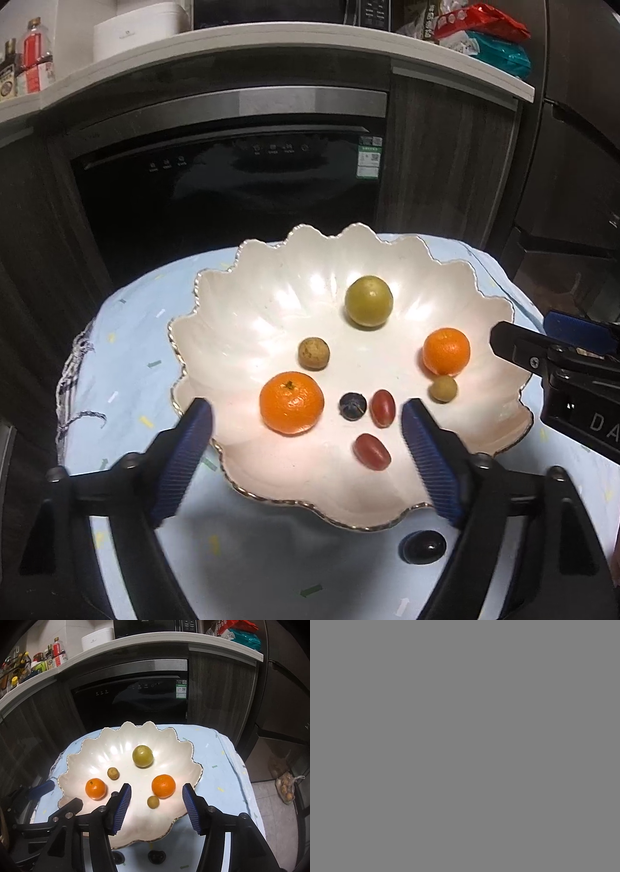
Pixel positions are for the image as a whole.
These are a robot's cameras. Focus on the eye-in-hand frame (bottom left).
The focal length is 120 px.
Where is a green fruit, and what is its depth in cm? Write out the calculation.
Pixel: (143, 756)
Opposite edges: (139, 745), (146, 767)
Span in the image = √((146 - 139)² + (767 - 745)²) = 23 px
Real span ≈ 5.1 cm
Depth = focal length × real span / span in the image = 120 × 5.1 / 23 = 26.6 cm
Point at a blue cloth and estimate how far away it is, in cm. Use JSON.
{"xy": [219, 775], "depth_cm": 24.1}
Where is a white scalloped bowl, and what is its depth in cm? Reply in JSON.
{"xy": [97, 752], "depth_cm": 27.9}
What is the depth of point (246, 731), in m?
0.495
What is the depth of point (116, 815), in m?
0.073
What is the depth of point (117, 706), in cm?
51.8
